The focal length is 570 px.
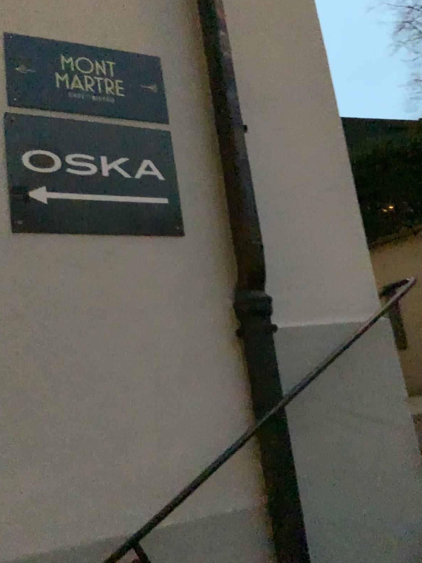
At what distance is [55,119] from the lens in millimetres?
1863

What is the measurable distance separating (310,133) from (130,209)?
0.90 m

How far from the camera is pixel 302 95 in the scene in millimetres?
2379

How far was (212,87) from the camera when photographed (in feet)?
7.08

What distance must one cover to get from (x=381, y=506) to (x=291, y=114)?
1532 mm

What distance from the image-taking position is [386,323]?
7.15 ft

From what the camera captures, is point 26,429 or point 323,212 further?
point 323,212

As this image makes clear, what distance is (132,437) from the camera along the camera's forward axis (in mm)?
1697

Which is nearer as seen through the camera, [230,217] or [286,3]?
[230,217]

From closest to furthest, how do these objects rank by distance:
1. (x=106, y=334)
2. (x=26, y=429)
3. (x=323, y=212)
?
(x=26, y=429) < (x=106, y=334) < (x=323, y=212)

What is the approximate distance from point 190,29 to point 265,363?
1341 millimetres

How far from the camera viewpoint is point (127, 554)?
5.25ft

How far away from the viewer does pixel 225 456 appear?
5.90 ft

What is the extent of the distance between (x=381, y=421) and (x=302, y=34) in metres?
1.66

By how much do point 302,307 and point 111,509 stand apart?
948 mm

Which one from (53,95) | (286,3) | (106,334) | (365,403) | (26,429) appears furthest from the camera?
(286,3)

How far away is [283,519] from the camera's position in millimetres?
1753

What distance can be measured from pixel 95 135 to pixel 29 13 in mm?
485

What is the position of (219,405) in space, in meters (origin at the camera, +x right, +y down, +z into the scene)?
(0.03, 0.41, 1.85)

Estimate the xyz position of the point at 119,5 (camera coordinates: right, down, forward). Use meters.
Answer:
(-0.34, -1.02, 2.11)

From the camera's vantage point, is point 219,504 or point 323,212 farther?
point 323,212

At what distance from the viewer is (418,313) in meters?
2.21

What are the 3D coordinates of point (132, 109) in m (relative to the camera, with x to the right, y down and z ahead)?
(-0.28, -0.61, 2.00)
